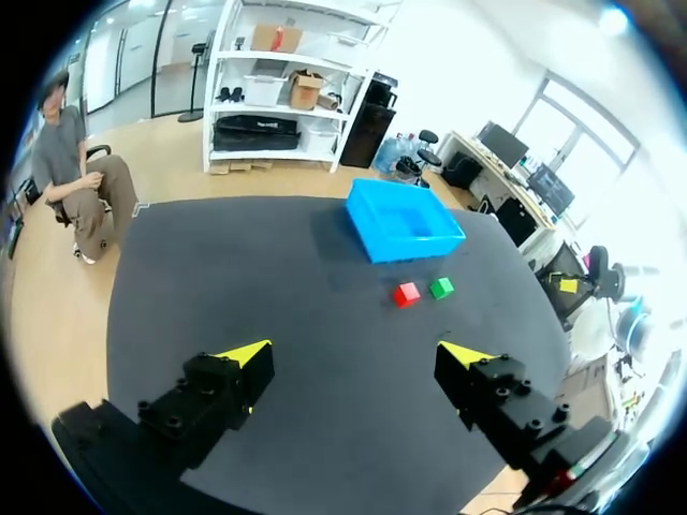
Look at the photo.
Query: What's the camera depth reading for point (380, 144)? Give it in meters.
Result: The camera is 1.96 metres from point (380, 144).
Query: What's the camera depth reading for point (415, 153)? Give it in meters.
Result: The camera is 2.18 metres from point (415, 153).
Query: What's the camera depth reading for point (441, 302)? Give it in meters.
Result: The camera is 0.41 metres from point (441, 302).
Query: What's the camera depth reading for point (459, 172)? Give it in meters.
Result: The camera is 2.53 metres from point (459, 172).
